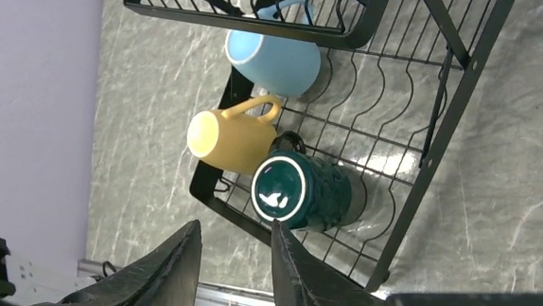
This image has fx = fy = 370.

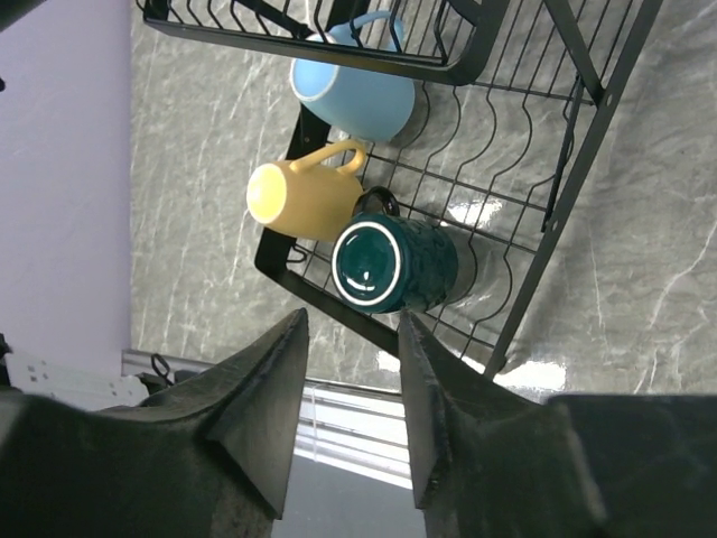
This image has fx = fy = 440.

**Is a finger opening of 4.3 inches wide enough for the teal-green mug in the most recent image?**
yes

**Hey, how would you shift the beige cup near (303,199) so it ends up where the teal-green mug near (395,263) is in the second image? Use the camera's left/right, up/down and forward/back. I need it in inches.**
right: 3.2 inches, down: 2.4 inches, back: 2.5 inches

